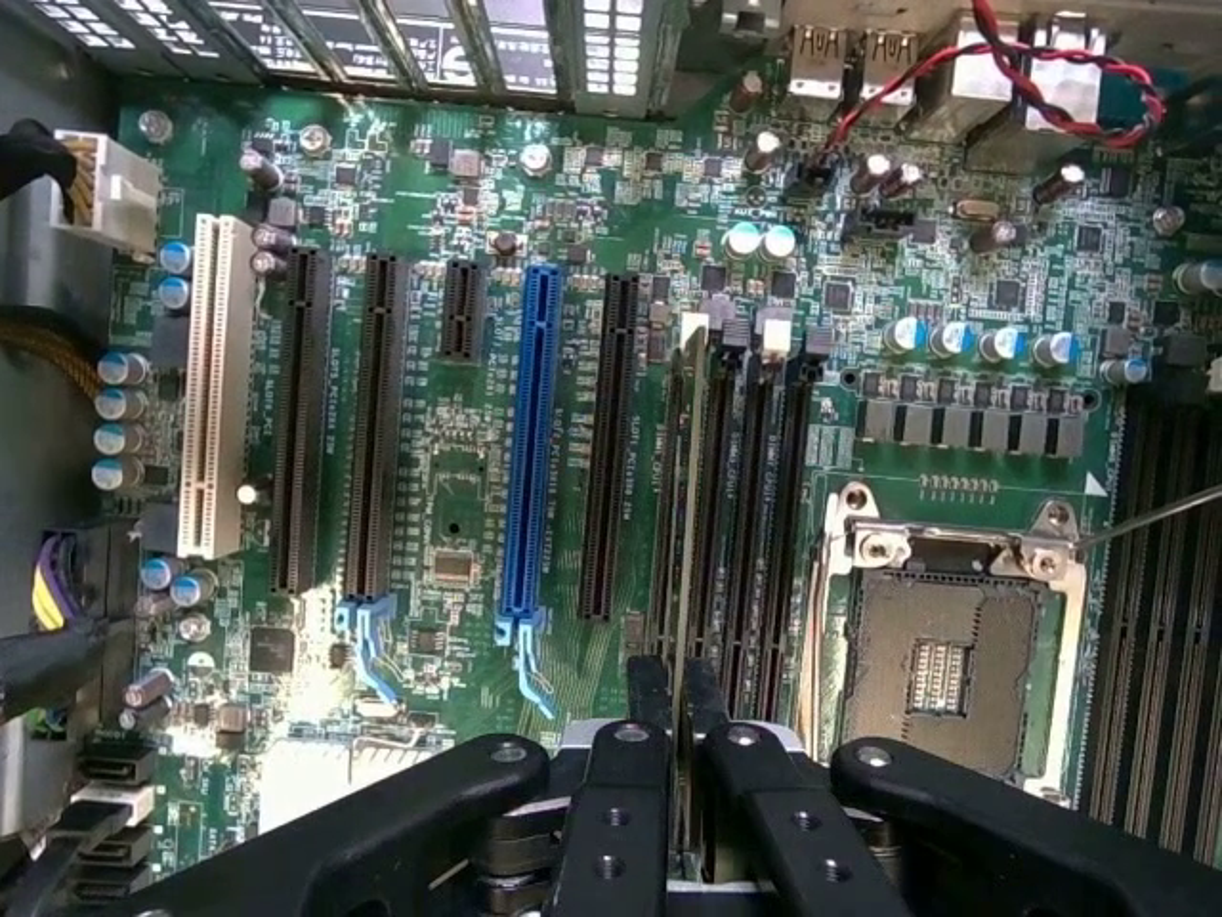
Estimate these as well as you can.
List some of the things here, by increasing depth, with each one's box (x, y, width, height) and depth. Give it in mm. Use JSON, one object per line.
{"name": "white power connector", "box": [50, 130, 112, 126], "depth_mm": 175}
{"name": "green computer motherboard", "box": [118, 82, 1094, 793], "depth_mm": 200}

